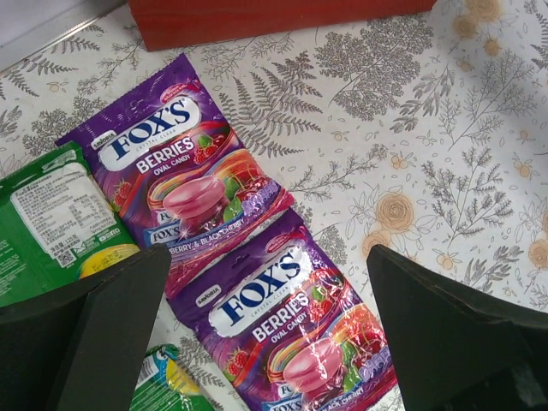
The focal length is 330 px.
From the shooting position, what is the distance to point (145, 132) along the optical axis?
28.6 cm

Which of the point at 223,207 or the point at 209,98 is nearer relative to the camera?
the point at 223,207

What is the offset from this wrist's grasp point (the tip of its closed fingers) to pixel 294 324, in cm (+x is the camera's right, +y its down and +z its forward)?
(1.8, 7.5, 12.3)

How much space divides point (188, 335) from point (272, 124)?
209mm

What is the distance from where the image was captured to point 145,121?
11.40 inches

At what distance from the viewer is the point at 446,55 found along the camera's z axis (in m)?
0.368

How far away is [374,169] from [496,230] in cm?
14.1

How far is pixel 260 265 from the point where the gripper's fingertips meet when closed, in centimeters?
13.7

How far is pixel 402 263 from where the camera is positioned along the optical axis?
119 millimetres

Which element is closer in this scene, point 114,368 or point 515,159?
point 114,368

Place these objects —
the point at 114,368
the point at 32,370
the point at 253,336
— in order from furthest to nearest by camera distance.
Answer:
the point at 253,336
the point at 114,368
the point at 32,370

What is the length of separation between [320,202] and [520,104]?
0.857 feet

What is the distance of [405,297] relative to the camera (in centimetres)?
11.1

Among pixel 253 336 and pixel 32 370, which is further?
pixel 253 336

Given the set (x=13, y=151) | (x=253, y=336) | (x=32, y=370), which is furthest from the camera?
(x=13, y=151)

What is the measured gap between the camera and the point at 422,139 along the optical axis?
1.132 feet

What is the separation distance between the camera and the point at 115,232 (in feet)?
0.886

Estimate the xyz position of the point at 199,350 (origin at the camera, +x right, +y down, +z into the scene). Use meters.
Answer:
(-0.065, 0.120, 0.282)

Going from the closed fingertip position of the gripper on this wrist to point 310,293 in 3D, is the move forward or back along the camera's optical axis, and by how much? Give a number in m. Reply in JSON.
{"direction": "forward", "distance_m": 0.131}

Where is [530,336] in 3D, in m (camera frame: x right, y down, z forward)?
(0.044, 0.022, 0.057)

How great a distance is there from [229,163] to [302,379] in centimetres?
18.9

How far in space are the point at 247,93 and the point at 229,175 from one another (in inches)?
3.82

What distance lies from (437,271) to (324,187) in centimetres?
13.7

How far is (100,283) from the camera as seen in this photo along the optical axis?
0.097 metres

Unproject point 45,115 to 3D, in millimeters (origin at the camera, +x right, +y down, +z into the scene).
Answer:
(-212, -87, 303)

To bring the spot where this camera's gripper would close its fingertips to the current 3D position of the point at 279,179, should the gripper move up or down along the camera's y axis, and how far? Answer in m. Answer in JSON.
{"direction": "up", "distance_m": 0.048}

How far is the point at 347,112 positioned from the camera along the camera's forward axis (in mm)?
340
